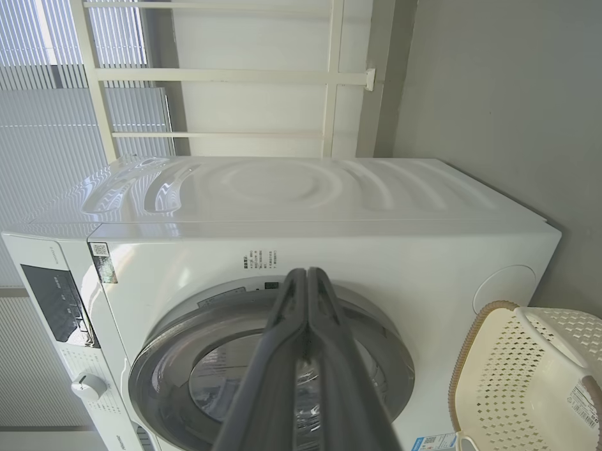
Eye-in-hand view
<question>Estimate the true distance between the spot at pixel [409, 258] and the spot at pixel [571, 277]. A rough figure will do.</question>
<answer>25 cm.</answer>
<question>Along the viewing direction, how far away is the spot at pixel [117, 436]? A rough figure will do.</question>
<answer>59 cm.</answer>
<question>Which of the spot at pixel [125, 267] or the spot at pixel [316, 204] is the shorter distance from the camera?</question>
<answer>The spot at pixel [125, 267].</answer>
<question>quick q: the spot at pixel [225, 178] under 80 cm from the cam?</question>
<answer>Yes.</answer>
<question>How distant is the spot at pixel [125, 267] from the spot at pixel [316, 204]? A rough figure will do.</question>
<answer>28 cm.</answer>
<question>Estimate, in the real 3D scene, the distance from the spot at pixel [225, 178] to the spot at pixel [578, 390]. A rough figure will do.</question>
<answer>64 cm.</answer>
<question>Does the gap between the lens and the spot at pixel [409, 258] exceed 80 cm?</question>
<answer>No.</answer>
